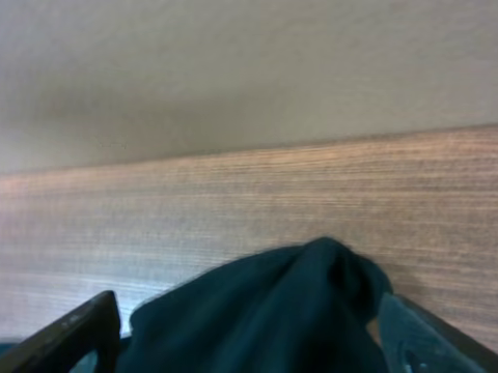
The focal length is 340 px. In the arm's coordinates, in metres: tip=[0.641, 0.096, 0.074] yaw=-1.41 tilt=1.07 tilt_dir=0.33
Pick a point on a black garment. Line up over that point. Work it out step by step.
Black garment: at (273, 315)
Going straight down, the gripper lands at: (303, 349)
Offset right in the picture ≈ -0.014 m
Offset up in the picture ≈ 0.016 m
Picture right, in the arm's axes = (cos(yaw), sin(yaw)) = (cos(-1.41), sin(-1.41)) = (0.160, -0.987)
Picture up, in the arm's axes = (-sin(yaw), cos(yaw)) = (0.987, 0.160)
Move = offset right · picture right + offset up · picture up = -0.014 · (0.160, -0.987) + 0.016 · (0.987, 0.160) = (0.014, 0.016) m
Goal = tip + move = (0.641, 0.096) + (0.014, 0.016) = (0.655, 0.112) m
Length of the move = √(0.014² + 0.016²) = 0.021 m
Lined up before the move (within 0.02 m)? 0.021 ≥ 0.02, so no
